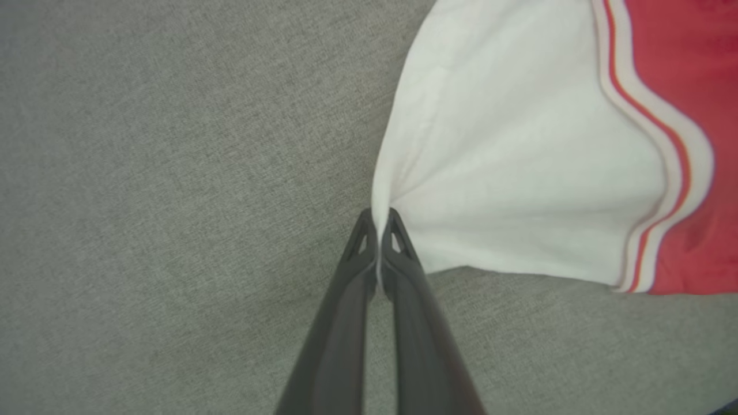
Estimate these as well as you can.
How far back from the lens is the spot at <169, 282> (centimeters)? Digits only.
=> 13.8
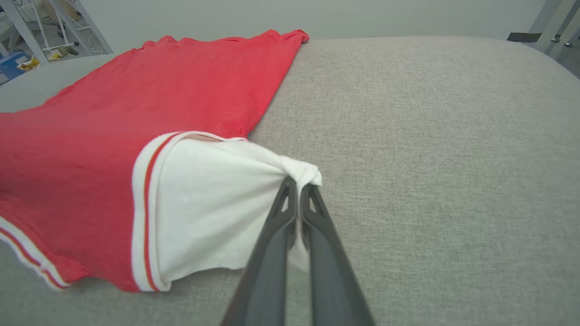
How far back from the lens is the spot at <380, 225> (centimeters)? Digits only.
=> 15.4
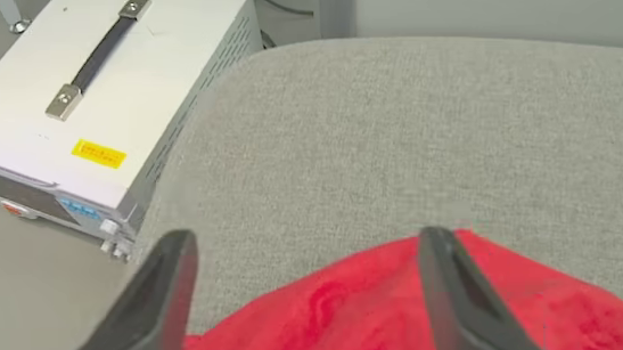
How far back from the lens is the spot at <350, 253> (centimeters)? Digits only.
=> 29.6
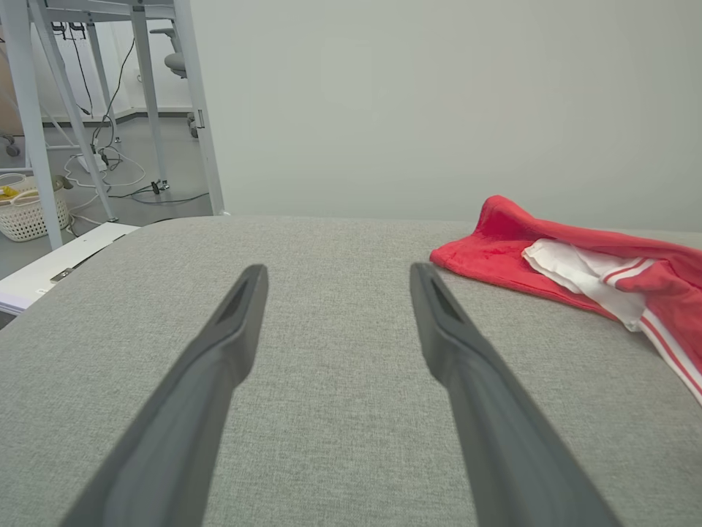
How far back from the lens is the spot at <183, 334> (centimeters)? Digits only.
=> 28.5
